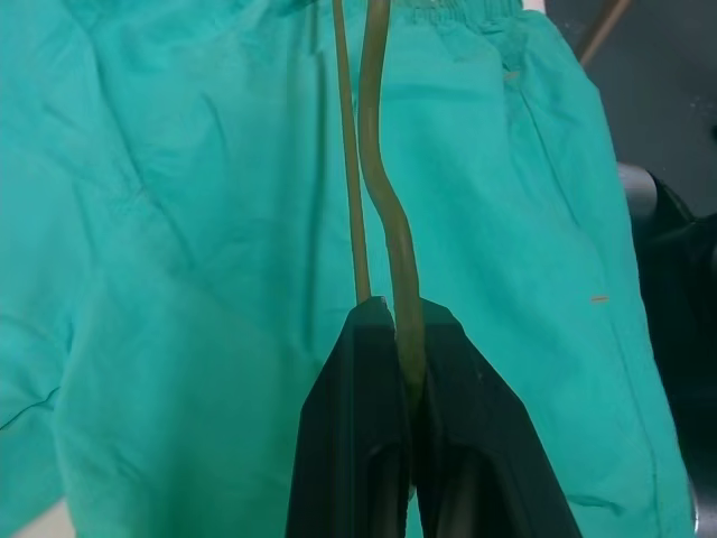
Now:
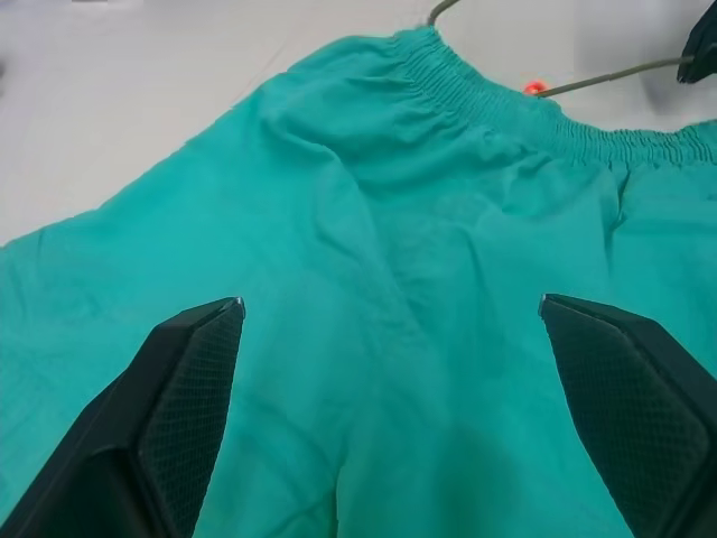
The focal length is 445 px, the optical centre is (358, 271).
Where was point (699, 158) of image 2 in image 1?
[458, 17]
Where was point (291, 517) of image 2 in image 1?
[17, 407]
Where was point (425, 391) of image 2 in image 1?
[162, 266]
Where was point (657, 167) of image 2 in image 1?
[414, 24]
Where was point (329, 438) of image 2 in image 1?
[58, 325]
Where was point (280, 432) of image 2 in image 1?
[1, 327]
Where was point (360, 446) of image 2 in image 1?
[90, 328]
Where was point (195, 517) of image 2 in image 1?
on the gripper
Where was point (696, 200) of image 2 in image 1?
[446, 59]
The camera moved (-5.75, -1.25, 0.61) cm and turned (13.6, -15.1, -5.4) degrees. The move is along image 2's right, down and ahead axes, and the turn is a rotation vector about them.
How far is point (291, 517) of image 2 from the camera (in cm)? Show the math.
In image 1: (17, 407)
Lens distortion: small
Corrected for the turn = (17, 407) rotated by (-13.6, 15.1, 5.4) degrees = (140, 475)
Disparity in x = 140 − 291 = -151 px
Pixels from centre = 140 − 358 = -218 px
Depth = (focal length × move right − pixels from centre × move ahead) ÷ disparity = (445 × (-5.75) − (-218) × 0.61) ÷ (-151) = (-2558.75 − (-132.98)) ÷ (-151) = -2425.77 ÷ (-151) = 16.1 cm
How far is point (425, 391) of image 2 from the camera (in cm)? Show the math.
In image 1: (162, 266)
Lens distortion: small
Corrected for the turn = (162, 266) rotated by (-13.6, 15.1, 5.4) degrees = (284, 358)
Disparity in x = 284 − 425 = -141 px
Pixels from centre = 284 − 358 = -74 px
Depth = (focal length × move right − pixels from centre × move ahead) ÷ disparity = (445 × (-5.75) − (-74) × 0.61) ÷ (-141) = (-2558.75 − (-45.14)) ÷ (-141) = -2513.61 ÷ (-141) = 17.8 cm
